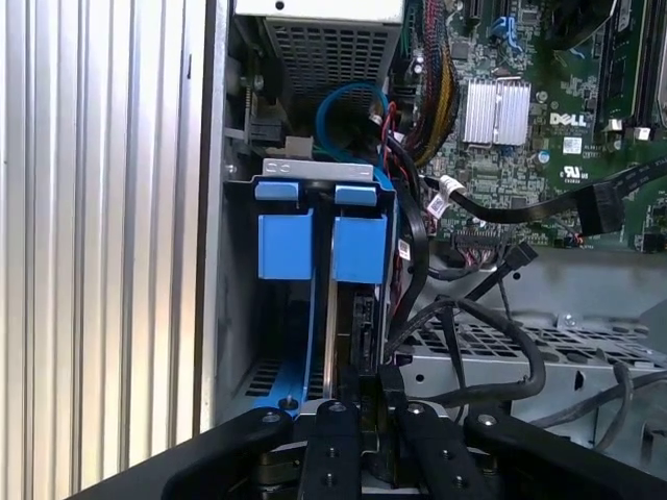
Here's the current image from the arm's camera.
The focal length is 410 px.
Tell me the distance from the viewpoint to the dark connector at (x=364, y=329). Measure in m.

About 0.174m

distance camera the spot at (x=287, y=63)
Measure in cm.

About 19.0cm

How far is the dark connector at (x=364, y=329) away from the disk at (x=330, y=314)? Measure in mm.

About 16mm

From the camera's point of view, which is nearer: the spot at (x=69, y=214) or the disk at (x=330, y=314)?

The disk at (x=330, y=314)

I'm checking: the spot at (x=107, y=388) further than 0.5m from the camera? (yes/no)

No

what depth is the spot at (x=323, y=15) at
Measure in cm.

About 14.9cm

